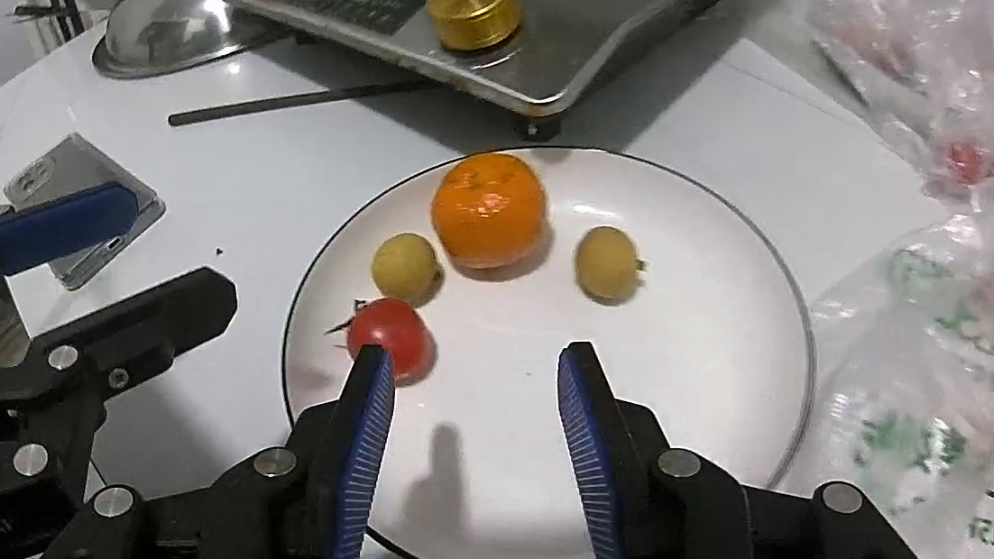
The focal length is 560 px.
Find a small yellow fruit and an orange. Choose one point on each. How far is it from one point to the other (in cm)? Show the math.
Small yellow fruit: pixel (404, 262), depth: about 20.2 cm
Orange: pixel (490, 206), depth: about 19.9 cm
Difference across the image: about 3.8 cm
Depth difference = 20.2 - 19.9 = 0.3 cm
Straight-line distance = sqrt(difference across the image^2 + depth difference^2) = sqrt(3.8^2 + 0.3^2) = 3.8 cm
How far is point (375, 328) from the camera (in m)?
0.18
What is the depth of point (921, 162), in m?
0.26
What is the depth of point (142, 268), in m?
0.25
